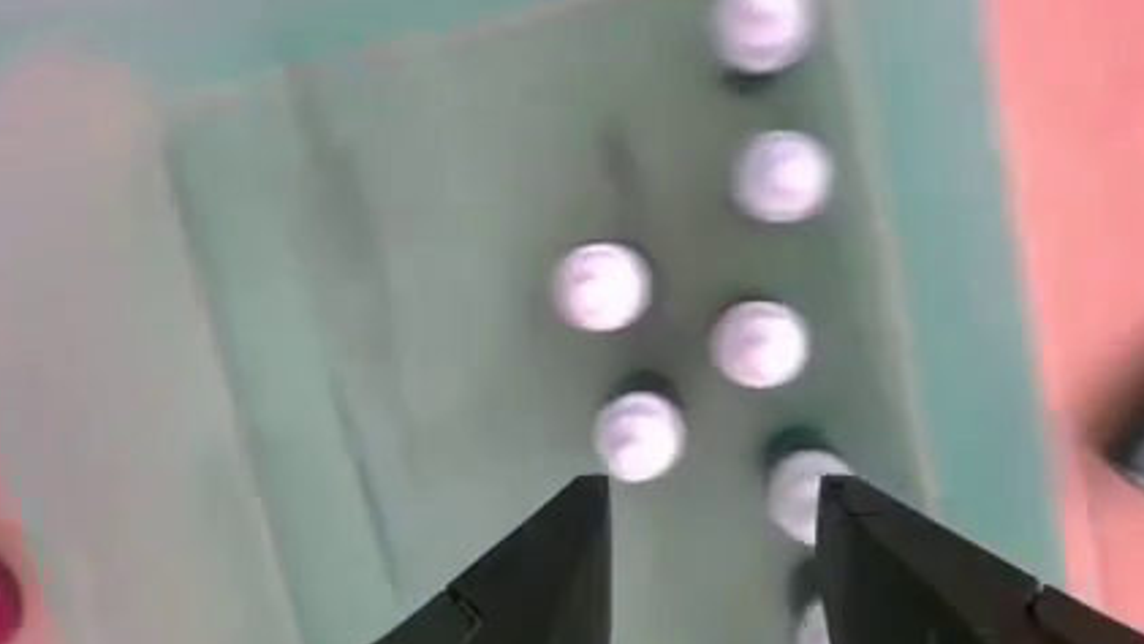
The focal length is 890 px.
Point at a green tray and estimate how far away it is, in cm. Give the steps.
Pixel: (267, 134)
Edge pixels: (2, 467), (1020, 311)
Size in the image = sqrt((1020 - 2)^2 + (467 - 311)^2) = 1030 px
Real size: about 26.3 cm
Depth = focal length * real size / size in the image = 890 * 26.3 / 1030 = 22.7 cm
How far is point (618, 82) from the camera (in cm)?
20.7
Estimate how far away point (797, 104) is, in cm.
20.6
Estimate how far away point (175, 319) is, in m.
0.222
